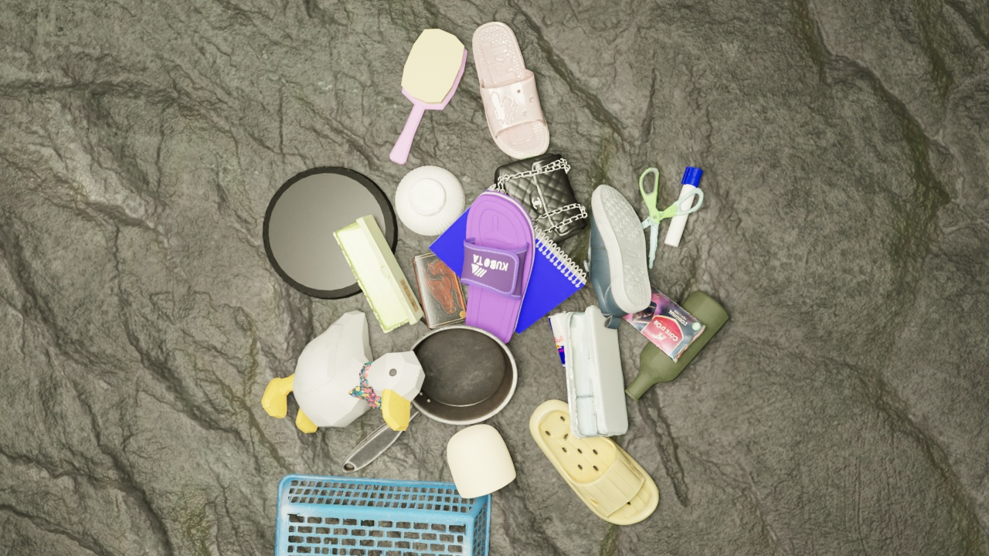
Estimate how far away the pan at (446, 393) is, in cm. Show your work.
Edge pixels: (347, 458), (515, 390)
Real size parallel to the image plane ≈ 30.0 cm
Size in pixels = √((515 − 347)² + (458 − 390)²) = 181 px
Focal length ≈ 710 px
Distance = focal length × real size ÷ size in pixels = 710 × 30.0 ÷ 181 = 117.7 cm
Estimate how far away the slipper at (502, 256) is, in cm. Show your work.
Edge pixels: (505, 194), (487, 331)
Real size parallel to the image plane ≈ 21.4 cm
Size in pixels = √((505 − 487)² + (331 − 194)²) = 138 px
Distance = focal length × real size ÷ size in pixels = 710 × 21.4 ÷ 138 = 110.1 cm
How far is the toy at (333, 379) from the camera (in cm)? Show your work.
Edge pixels: (268, 384), (422, 384)
Real size parallel to the image plane ≈ 24.3 cm
Size in pixels = 422 − 268 = 154 px
Distance = focal length × real size ÷ size in pixels = 710 × 24.3 ÷ 154 = 112.0 cm
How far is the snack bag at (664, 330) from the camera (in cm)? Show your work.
Edge pixels: (625, 315), (678, 359)
Real size parallel to the image plane ≈ 11.2 cm
Size in pixels = √((678 − 625)² + (359 − 315)²) = 69 px
Distance = focal length × real size ÷ size in pixels = 710 × 11.2 ÷ 69 = 115.2 cm
